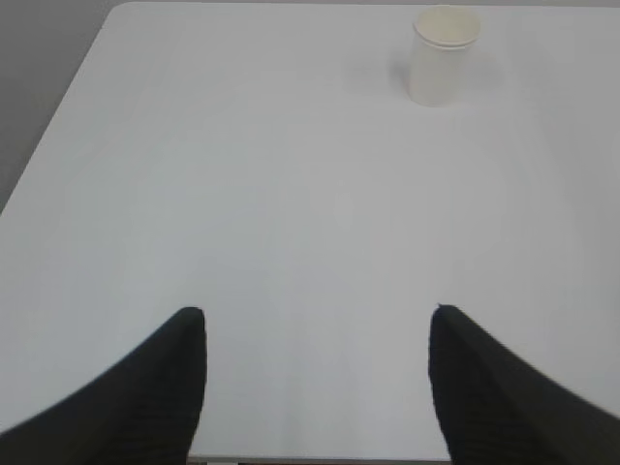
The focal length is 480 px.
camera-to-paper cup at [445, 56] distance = 486 mm
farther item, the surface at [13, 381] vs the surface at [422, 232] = The surface at [422, 232]
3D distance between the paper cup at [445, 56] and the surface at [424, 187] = 137 mm
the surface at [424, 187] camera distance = 467 mm
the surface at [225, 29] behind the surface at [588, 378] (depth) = 293 mm
